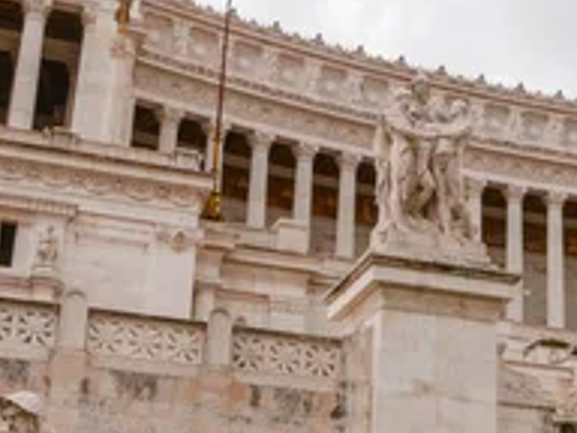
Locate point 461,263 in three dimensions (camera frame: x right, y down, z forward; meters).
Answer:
(2.50, 0.68, 18.74)

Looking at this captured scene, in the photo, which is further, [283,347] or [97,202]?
[97,202]

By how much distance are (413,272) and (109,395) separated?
14.7 ft

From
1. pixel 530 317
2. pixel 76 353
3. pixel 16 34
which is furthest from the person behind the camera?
pixel 530 317

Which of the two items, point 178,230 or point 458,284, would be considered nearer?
point 458,284

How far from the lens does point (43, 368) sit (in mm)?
17645

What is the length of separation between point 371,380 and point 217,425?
220 cm

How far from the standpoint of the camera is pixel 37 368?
57.9 ft

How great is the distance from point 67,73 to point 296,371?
5126 cm

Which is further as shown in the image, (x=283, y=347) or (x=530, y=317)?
(x=530, y=317)

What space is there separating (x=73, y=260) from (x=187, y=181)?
4.27m

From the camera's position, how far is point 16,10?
211ft

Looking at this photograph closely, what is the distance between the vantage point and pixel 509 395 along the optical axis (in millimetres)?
21693

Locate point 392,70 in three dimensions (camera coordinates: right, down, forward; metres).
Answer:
(6.34, -8.90, 79.57)

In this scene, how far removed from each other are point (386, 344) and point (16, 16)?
4988cm

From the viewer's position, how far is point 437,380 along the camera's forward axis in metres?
18.2

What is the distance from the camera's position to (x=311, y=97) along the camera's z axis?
2956 inches

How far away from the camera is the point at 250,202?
70.8 m

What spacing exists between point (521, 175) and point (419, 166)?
196ft

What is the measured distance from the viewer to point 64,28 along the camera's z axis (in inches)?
2555

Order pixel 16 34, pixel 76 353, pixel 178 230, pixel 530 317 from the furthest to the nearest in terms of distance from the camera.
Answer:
pixel 530 317
pixel 16 34
pixel 178 230
pixel 76 353

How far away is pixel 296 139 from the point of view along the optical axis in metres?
73.6

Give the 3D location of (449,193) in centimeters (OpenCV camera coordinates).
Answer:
(244, -35, 1970)
